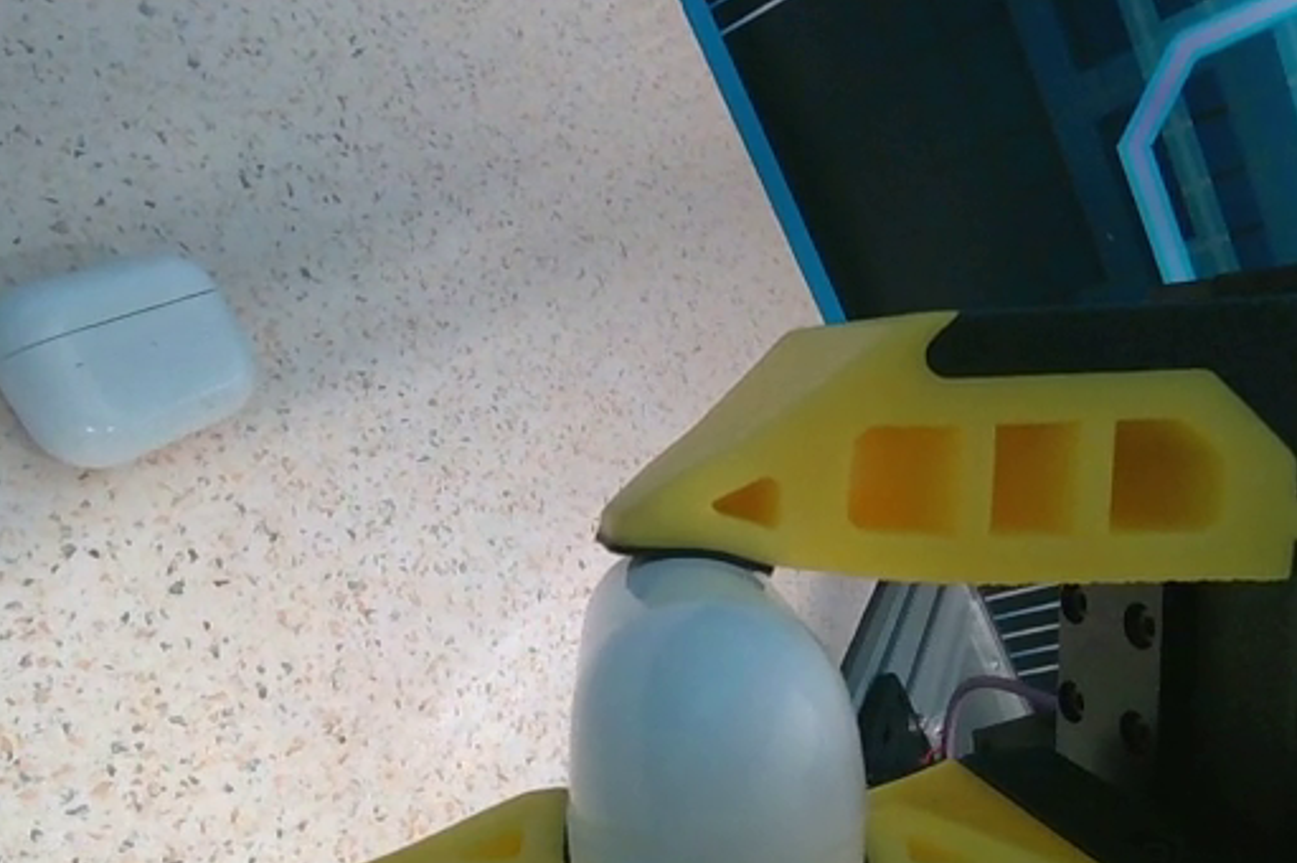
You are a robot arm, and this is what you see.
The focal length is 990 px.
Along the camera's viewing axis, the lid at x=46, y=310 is 21.8 cm out.
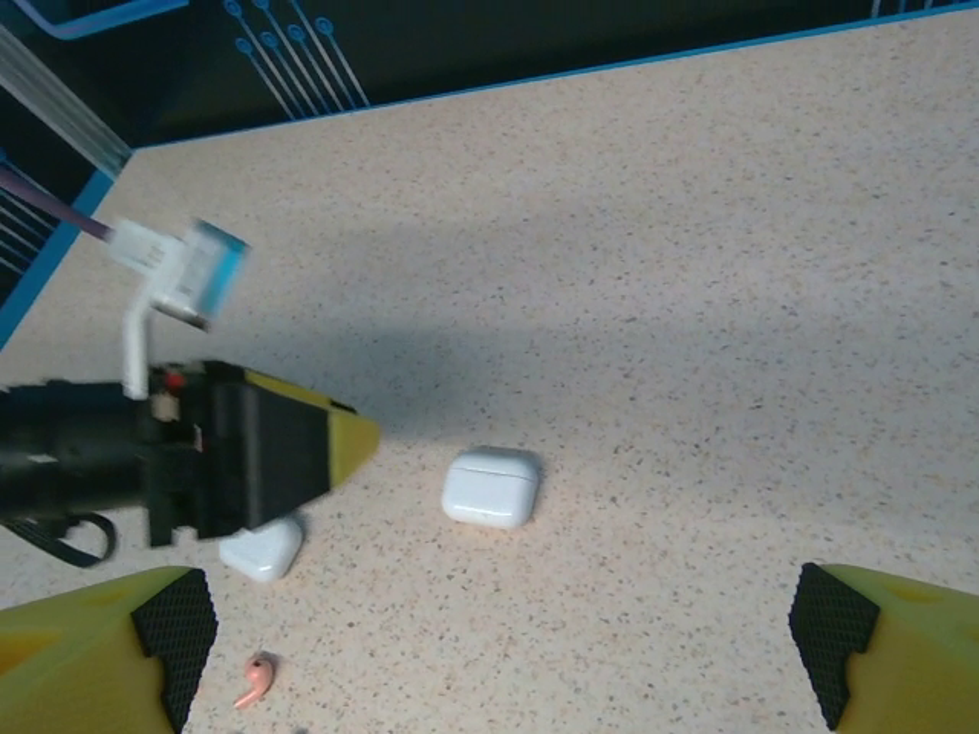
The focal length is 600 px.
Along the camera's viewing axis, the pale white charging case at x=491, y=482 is 36.7 cm out.
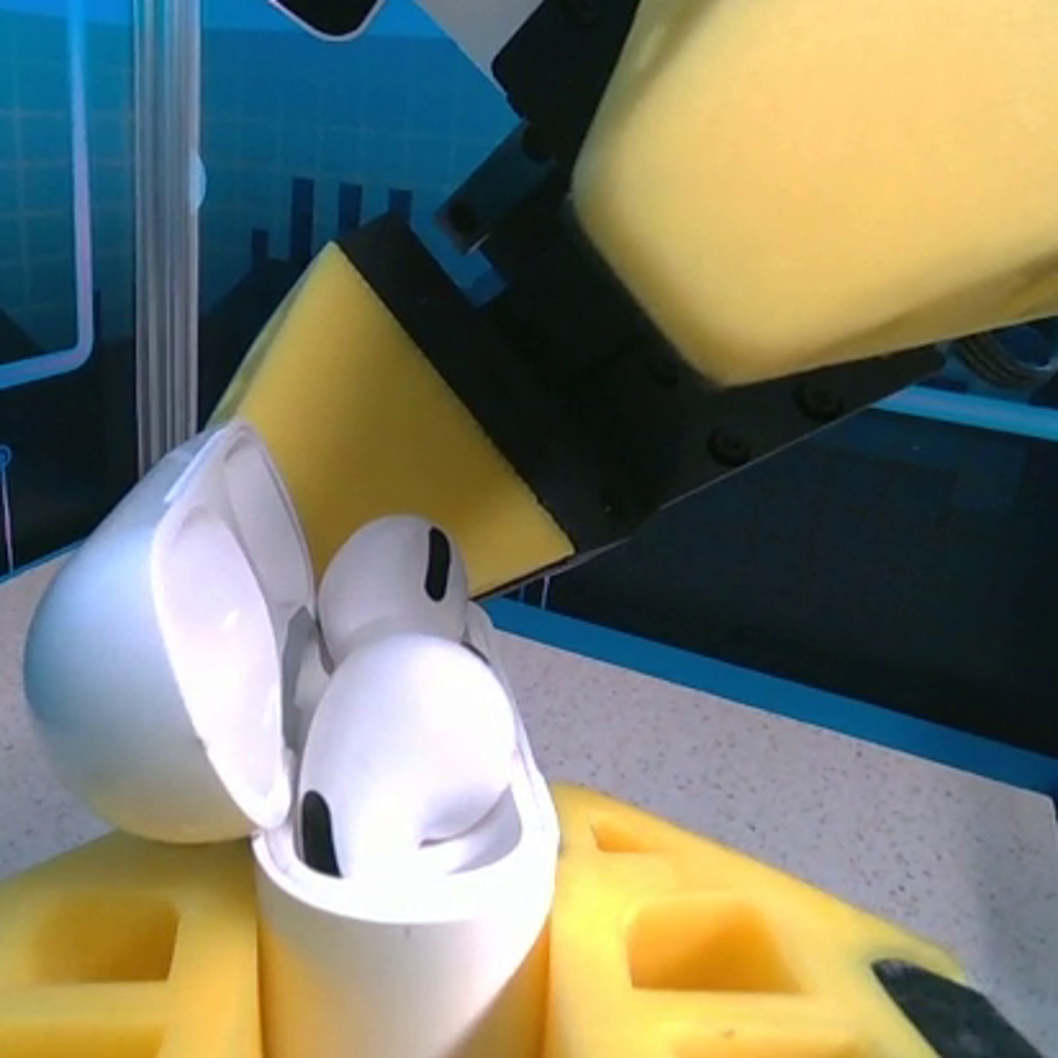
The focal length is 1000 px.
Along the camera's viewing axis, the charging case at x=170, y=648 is 5.8 cm out.
